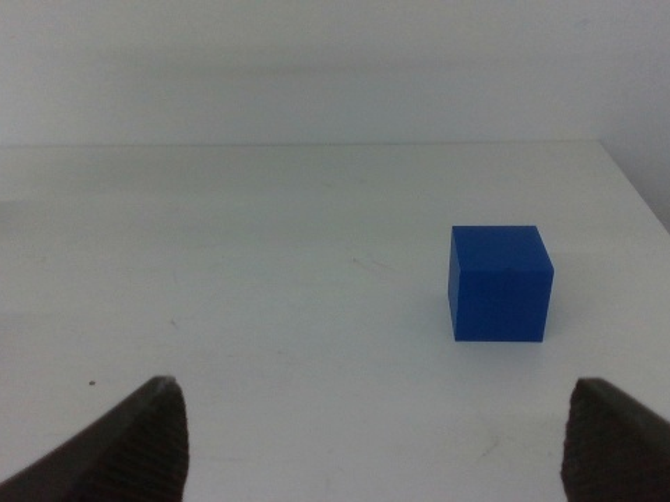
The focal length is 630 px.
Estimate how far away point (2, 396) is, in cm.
34.9
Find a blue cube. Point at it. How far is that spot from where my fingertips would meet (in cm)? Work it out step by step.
Where the fingertips would meet: at (380, 417), depth ≈ 11.9 cm
Blue cube: at (500, 283), depth ≈ 35.1 cm
Ahead = object depth − fingertip depth = 35.1 − 11.9 = 23.2 cm
Right of the fingertips ≈ 8.0 cm
Down from the fingertips ≈ -1.3 cm
Total distance = √(ahead² + right² + down²) = √(23.2² + 8.0² + (-1.3)²) = 24.6 cm
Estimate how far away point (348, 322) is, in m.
0.394
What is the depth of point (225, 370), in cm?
36.2
